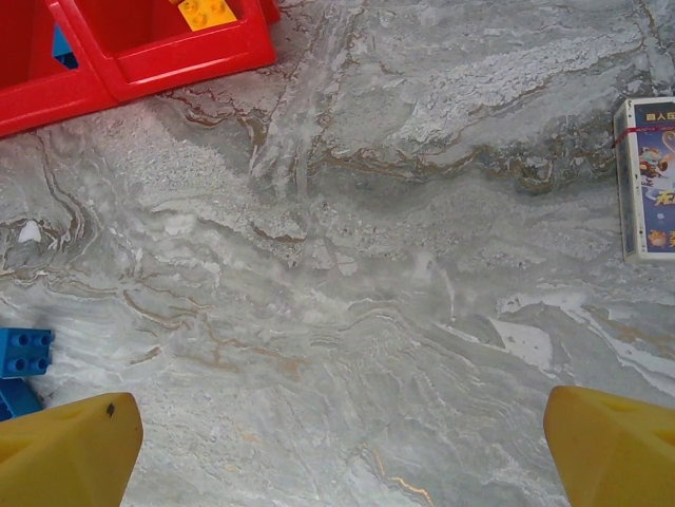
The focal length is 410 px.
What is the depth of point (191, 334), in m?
0.270
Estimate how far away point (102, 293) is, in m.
0.293
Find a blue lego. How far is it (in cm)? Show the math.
Location: (24, 348)
Edges: (26, 329), (26, 375)
Apparent span = 375 - 329 = 46 px
Actual span ≈ 3.1 cm
Distance from the camera = focal length × actual span / apparent span = 410 × 3.1 / 46 = 27.6 cm
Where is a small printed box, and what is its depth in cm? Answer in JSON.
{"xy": [645, 120], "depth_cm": 21.7}
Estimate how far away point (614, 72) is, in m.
0.245
